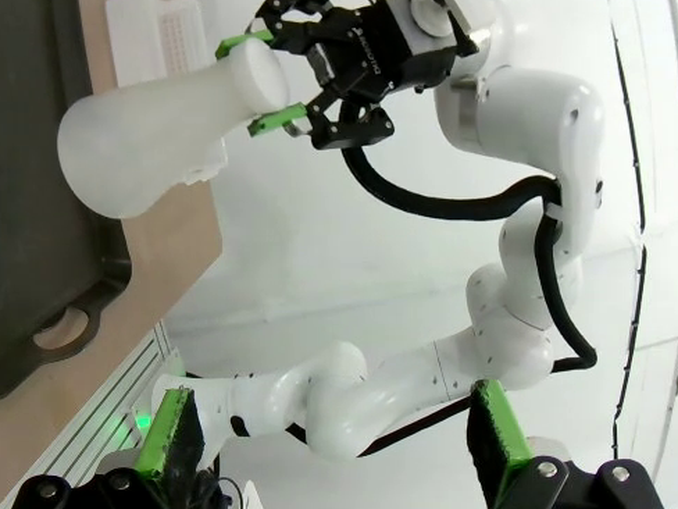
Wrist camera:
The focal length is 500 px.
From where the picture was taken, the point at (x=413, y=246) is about 1.60m away.
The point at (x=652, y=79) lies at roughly 1.29m from the camera.
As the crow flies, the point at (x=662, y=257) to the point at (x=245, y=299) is 1.46m.
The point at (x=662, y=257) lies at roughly 1.49m from the camera.
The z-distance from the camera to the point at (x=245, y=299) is 1.72m.
